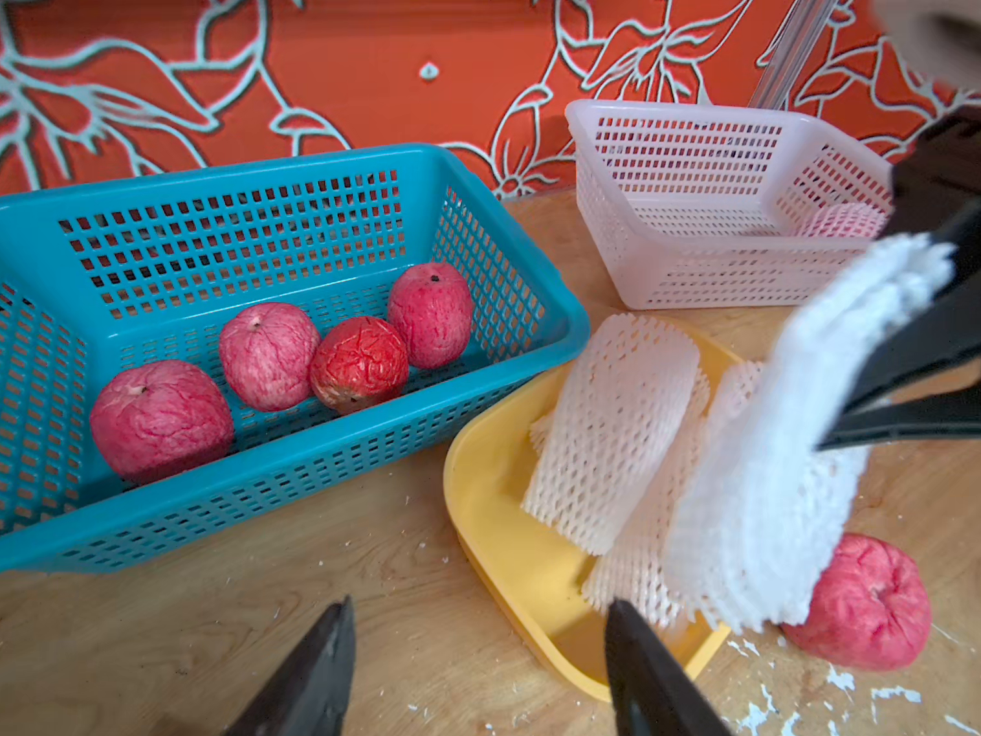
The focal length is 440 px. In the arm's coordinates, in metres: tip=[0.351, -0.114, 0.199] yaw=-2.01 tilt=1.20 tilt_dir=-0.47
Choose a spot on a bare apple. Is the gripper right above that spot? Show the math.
Bare apple: at (873, 606)
Spot straight below the gripper: (451, 720)
Gap right in the picture ≈ 0.217 m
Gap up in the picture ≈ 0.041 m
Picture right, in the arm's axes = (cos(yaw), sin(yaw)) = (cos(-2.01), sin(-2.01)) = (-0.425, -0.905)
Picture up, in the arm's axes = (-sin(yaw), cos(yaw)) = (0.905, -0.425)
Move = gap right · picture right + gap up · picture up = 0.217 · (-0.425, -0.905) + 0.041 · (0.905, -0.425) = (-0.055, -0.214) m
Goal = tip + move = (0.351, -0.114) + (-0.055, -0.214) = (0.296, -0.328) m
Distance to move = √((-0.055)² + (-0.214)²) = 0.221 m
Lined up (within 0.02 m)? 0.221 ≥ 0.02, so no
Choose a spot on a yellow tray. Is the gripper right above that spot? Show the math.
Yellow tray: at (496, 511)
Spot straight below the gripper: (451, 720)
Gap right in the picture ≈ 0.025 m
Gap up in the picture ≈ 0.108 m
Picture right, in the arm's axes = (cos(yaw), sin(yaw)) = (cos(-2.01), sin(-2.01)) = (-0.425, -0.905)
Picture up, in the arm's axes = (-sin(yaw), cos(yaw)) = (0.905, -0.425)
Move = gap right · picture right + gap up · picture up = 0.025 · (-0.425, -0.905) + 0.108 · (0.905, -0.425) = (0.087, -0.069) m
Goal = tip + move = (0.351, -0.114) + (0.087, -0.069) = (0.438, -0.183) m
Distance to move = √(0.087² + (-0.069)²) = 0.111 m
Lined up (within 0.02 m)? 0.111 ≥ 0.02, so no
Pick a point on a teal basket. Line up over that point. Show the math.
Teal basket: at (227, 180)
Spot straight below the gripper: (451, 720)
Gap right in the picture ≈ -0.190 m
Gap up in the picture ≈ 0.302 m
Picture right, in the arm's axes = (cos(yaw), sin(yaw)) = (cos(-2.01), sin(-2.01)) = (-0.425, -0.905)
Picture up, in the arm's axes = (-sin(yaw), cos(yaw)) = (0.905, -0.425)
Move = gap right · picture right + gap up · picture up = -0.190 · (-0.425, -0.905) + 0.302 · (0.905, -0.425) = (0.354, 0.044) m
Goal = tip + move = (0.351, -0.114) + (0.354, 0.044) = (0.705, -0.070) m
Distance to move = √(0.354² + 0.044²) = 0.357 m
Lined up to begin with (within 0.02 m)? 0.357 ≥ 0.02, so no
